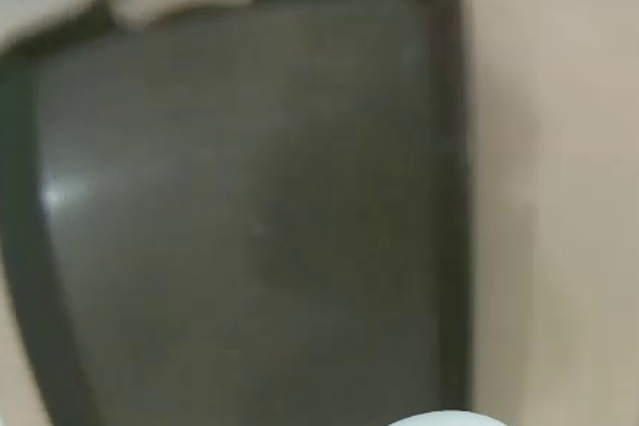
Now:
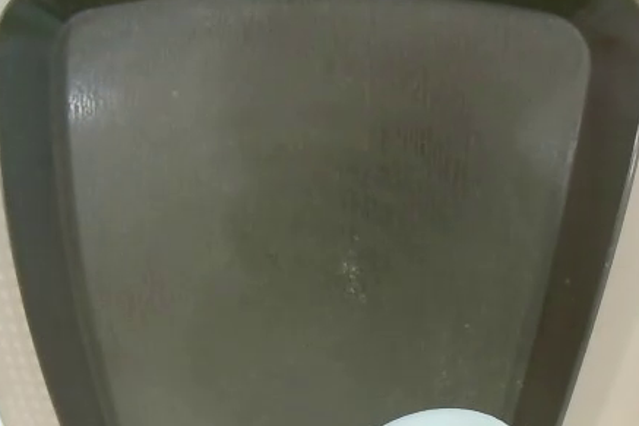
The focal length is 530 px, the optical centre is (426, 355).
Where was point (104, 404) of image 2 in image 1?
[85, 394]
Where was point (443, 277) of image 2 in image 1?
[344, 229]
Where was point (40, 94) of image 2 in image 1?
[16, 128]
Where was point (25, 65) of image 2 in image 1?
[3, 105]
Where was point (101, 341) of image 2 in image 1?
[78, 333]
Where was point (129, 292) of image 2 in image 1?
[96, 283]
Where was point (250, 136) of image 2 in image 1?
[173, 136]
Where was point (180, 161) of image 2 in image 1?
[124, 166]
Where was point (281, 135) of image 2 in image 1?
[196, 131]
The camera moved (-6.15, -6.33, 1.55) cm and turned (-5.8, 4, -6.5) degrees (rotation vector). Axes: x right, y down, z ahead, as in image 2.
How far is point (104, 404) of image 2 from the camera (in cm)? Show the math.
In image 1: (85, 394)
Lens distortion: too large to triangulate
Depth by eye: about 28.6 cm
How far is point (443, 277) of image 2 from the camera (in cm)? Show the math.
In image 1: (344, 229)
Lens distortion: small
Corrected for the turn = (344, 229) rotated by (5.8, -4, 6.5) degrees = (321, 158)
Parallax in x = 321 - 443 = -122 px
Pixels from centre = 321 - 426 = -105 px
Depth = (focal length * move right - pixels from centre * move ahead) / parallax = (530 * (-6.15) - (-105) * 1.55) / (-122) = (-3259.5 - (-162.75)) / (-122) = -3096.75 / (-122) = 25.4 cm
